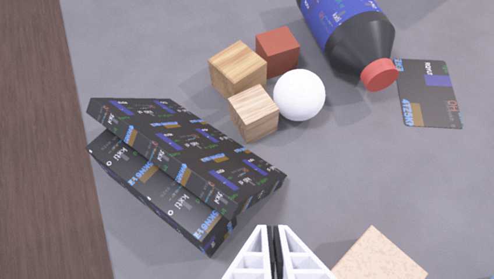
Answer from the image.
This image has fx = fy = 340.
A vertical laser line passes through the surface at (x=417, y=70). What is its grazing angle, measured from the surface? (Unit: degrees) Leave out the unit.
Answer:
90
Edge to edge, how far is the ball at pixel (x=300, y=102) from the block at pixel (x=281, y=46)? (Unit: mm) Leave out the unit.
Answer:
24
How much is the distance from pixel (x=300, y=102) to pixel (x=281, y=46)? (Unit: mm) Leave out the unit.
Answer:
73
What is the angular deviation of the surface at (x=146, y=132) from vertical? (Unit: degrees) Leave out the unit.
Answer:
44
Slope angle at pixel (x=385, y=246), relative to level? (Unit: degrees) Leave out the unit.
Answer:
0
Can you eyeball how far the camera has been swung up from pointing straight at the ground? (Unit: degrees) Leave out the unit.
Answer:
31
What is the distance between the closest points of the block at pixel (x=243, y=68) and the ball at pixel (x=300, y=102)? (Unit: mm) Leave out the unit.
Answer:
17
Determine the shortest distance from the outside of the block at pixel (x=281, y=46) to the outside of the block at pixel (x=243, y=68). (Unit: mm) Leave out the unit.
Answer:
9
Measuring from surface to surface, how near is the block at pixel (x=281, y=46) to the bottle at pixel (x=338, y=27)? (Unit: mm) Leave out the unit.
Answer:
23
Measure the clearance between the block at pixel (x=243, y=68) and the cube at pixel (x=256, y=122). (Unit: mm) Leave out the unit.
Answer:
8
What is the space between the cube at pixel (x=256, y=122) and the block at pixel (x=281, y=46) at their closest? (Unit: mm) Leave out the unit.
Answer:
34
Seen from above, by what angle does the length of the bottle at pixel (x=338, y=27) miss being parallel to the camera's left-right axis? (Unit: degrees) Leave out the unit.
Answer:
74
